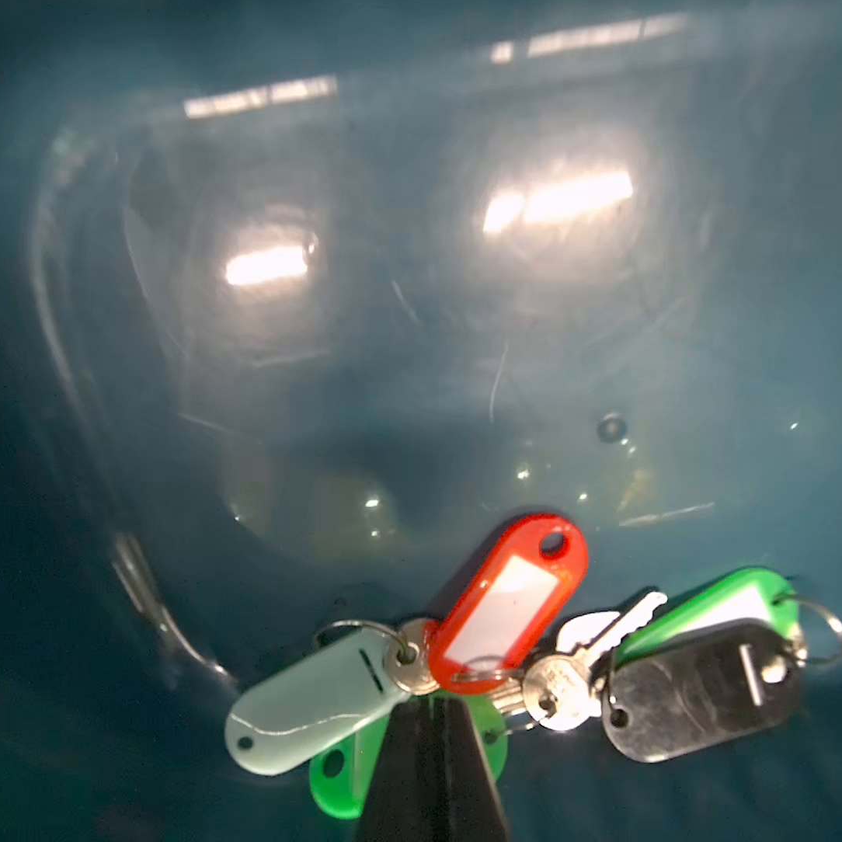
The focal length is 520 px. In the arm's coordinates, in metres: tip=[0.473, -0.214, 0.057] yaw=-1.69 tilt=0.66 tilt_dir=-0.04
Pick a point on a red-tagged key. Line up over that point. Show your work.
Red-tagged key: pixel (534, 568)
Going straight down, the gripper lands at: (440, 648)
Offset right in the picture ~ 0.022 m
Offset up in the picture ~ 0.019 m
Picture right, in the arm's axes = (cos(yaw), sin(yaw)) = (cos(-1.69), sin(-1.69)) = (-0.119, -0.993)
Picture up, in the arm's axes = (-sin(yaw), cos(yaw)) = (0.993, -0.119)
Move = offset right * picture right + offset up * picture up = 0.022 * (-0.119, -0.993) + 0.019 * (0.993, -0.119) = (0.016, -0.024) m
Goal = tip + move = (0.473, -0.214) + (0.016, -0.024) = (0.489, -0.238) m
Distance to move = sqrt(0.016**2 + (-0.024)**2) = 0.029 m
Lined up to begin with (within 0.02 m)? 0.029 >= 0.02, so no
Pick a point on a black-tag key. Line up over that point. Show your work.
Black-tag key: pixel (715, 688)
Going straight down, the gripper lands at: (440, 648)
Offset right in the picture ~ 0.066 m
Offset up in the picture ~ -0.009 m
Picture right, in the arm's axes = (cos(yaw), sin(yaw)) = (cos(-1.69), sin(-1.69)) = (-0.119, -0.993)
Picture up, in the arm's axes = (-sin(yaw), cos(yaw)) = (0.993, -0.119)
Move = offset right * picture right + offset up * picture up = 0.066 * (-0.119, -0.993) + (-0.009) * (0.993, -0.119) = (-0.017, -0.064) m
Goal = tip + move = (0.473, -0.214) + (-0.017, -0.064) = (0.456, -0.278) m
Distance to move = sqrt((-0.017)**2 + (-0.064)**2) = 0.066 m
Lined up to begin with (within 0.02 m)? 0.066 >= 0.02, so no
